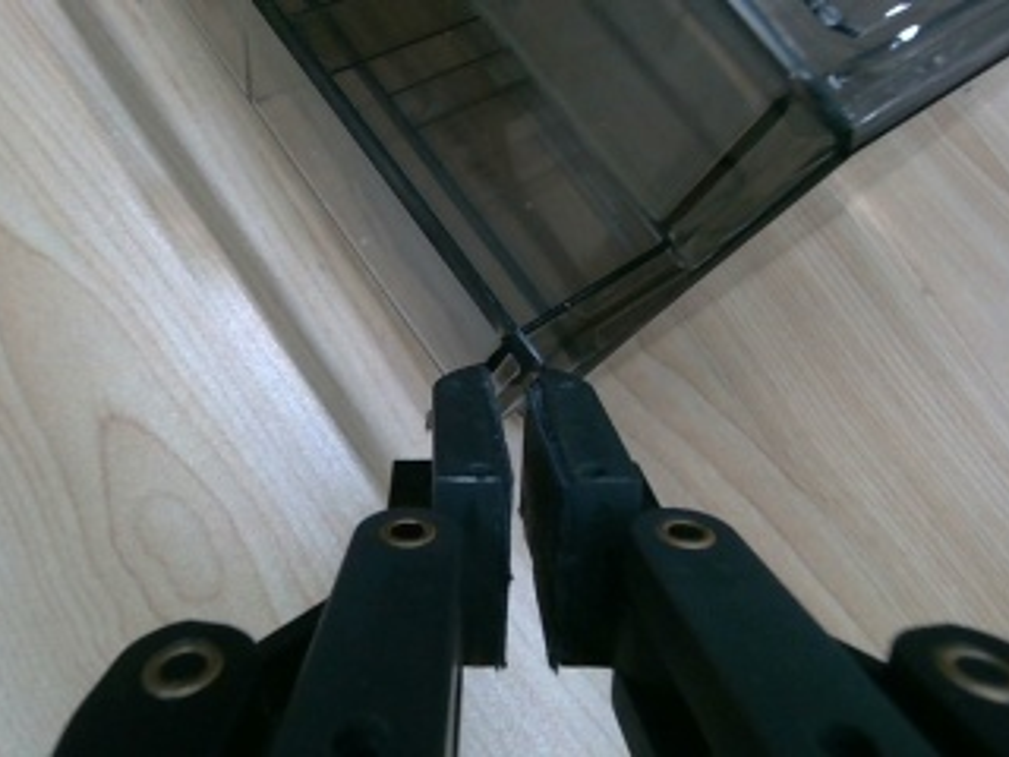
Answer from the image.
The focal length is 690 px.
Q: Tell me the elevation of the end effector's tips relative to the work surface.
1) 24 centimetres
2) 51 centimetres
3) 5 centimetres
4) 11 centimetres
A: 3
